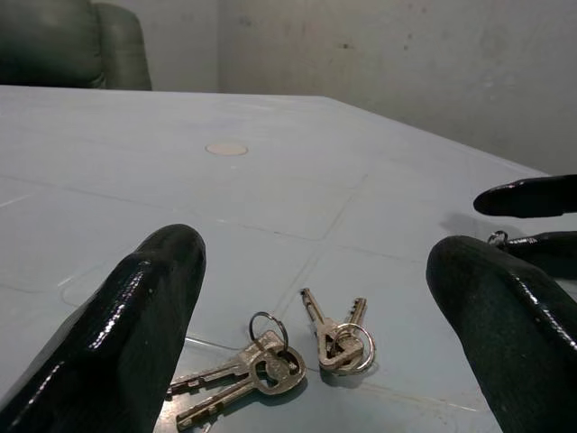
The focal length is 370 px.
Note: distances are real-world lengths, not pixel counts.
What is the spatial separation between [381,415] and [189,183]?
263 millimetres

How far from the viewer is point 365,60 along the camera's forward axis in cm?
89.9

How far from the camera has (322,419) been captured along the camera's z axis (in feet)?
0.482

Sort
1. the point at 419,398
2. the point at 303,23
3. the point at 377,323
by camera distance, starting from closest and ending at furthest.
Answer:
1. the point at 419,398
2. the point at 377,323
3. the point at 303,23

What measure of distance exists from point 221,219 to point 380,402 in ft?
0.588

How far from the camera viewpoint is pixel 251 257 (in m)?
0.246

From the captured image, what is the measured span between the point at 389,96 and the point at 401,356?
0.802 metres

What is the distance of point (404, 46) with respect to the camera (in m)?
0.843

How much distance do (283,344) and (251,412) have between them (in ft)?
0.111

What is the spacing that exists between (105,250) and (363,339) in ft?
0.549

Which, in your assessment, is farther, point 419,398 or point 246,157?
point 246,157

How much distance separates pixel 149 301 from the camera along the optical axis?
6.6 centimetres

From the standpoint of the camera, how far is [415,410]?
154 millimetres

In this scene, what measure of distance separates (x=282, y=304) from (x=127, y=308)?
14.8cm

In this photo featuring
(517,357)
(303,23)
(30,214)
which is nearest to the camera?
(517,357)

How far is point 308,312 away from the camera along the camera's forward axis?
0.201 m

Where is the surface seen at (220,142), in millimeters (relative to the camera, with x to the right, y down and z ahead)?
(-98, -101, 483)

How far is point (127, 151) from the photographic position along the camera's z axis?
414mm

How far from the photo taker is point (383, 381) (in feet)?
0.546

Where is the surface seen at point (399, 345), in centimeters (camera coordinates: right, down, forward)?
(5.4, 6.5, 18.7)

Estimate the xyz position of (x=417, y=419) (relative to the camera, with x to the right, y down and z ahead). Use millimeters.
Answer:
(51, 83, 151)

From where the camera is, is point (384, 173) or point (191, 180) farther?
point (384, 173)

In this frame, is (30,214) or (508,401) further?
(30,214)
